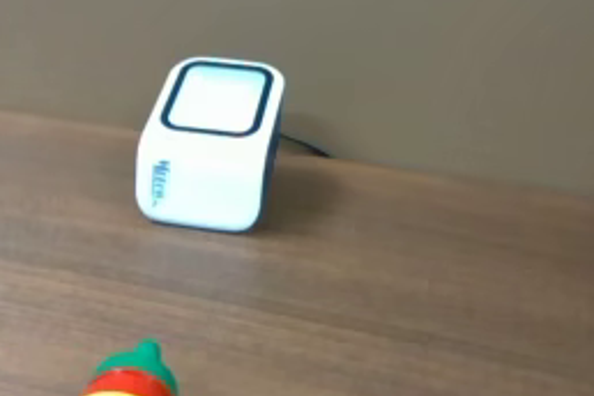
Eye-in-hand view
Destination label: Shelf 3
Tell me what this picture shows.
It shows a white device with a square window on a wooden surface against a plain wall, with a green-tipped object partly in view at the bottom.
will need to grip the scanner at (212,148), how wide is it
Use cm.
9.4cm
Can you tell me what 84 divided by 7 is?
12
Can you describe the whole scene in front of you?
I see a white device with a dark-framed square window standing on a brown wood-grain surface, with a dark cable behind it. A plain grey-brown wall is in the background. At the bottom edge, part of an object with a green tip and a red section is in view.
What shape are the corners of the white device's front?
The corners of its front are rounded.
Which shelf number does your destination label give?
Shelf 3
